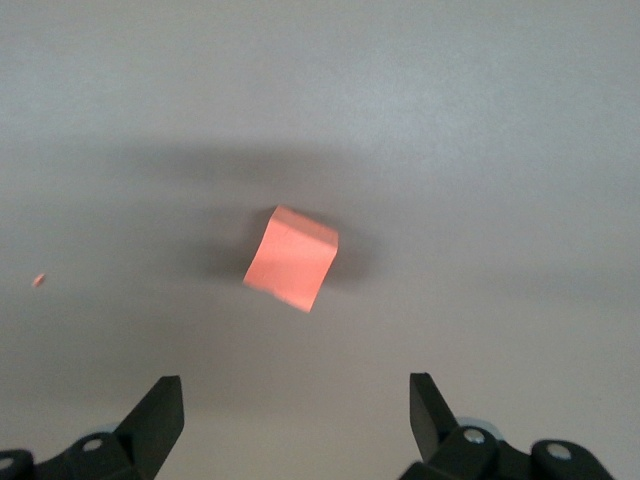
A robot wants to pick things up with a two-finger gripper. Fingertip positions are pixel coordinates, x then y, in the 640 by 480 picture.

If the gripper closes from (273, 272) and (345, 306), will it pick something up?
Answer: No

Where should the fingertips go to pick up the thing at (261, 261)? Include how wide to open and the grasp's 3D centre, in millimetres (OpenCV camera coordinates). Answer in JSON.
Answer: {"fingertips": [[252, 237], [335, 272]], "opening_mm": 81, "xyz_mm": [-25, 12, 348]}

